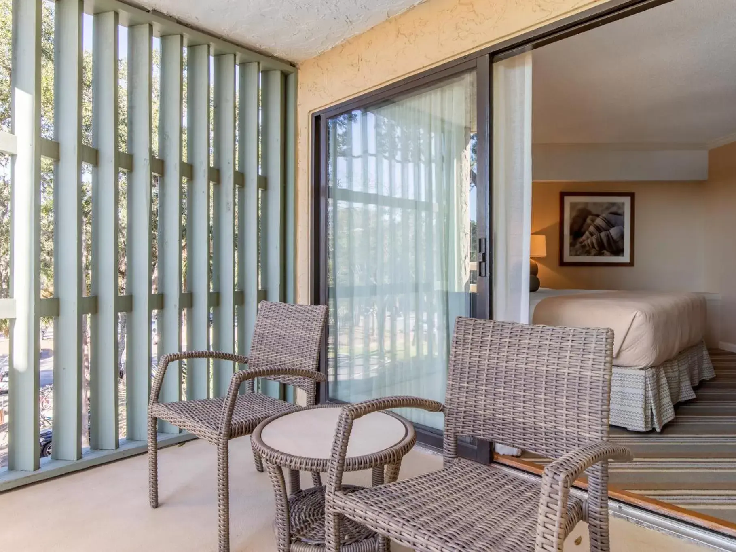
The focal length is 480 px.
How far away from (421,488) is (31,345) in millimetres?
1983

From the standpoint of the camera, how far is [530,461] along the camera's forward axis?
231 cm

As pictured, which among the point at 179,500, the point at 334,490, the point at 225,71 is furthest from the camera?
the point at 225,71

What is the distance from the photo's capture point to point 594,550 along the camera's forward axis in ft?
3.87

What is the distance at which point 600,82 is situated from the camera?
3.71 metres

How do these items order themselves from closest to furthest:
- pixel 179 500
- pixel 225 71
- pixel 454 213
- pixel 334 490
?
pixel 334 490
pixel 179 500
pixel 454 213
pixel 225 71

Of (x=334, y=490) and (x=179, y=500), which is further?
(x=179, y=500)

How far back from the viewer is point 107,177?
8.21 ft

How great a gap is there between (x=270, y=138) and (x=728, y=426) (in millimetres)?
3445

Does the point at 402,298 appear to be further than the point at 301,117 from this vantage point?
No

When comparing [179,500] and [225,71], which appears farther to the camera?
[225,71]

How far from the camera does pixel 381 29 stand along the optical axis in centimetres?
277

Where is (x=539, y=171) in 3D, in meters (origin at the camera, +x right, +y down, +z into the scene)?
(1.98, -1.21, 5.57)

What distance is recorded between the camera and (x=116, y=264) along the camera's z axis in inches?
98.8

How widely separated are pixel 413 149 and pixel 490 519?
2063mm

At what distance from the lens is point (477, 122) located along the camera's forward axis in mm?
2367

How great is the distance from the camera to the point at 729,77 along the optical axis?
12.1ft

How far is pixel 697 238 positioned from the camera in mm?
5959

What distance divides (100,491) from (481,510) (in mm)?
1795

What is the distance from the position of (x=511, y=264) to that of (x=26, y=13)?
258cm

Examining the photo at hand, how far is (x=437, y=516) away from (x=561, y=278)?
568 cm

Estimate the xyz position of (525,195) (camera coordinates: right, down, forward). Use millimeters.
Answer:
(752, -385, 2311)

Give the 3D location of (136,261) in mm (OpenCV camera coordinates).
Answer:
(-1289, -79, 2658)
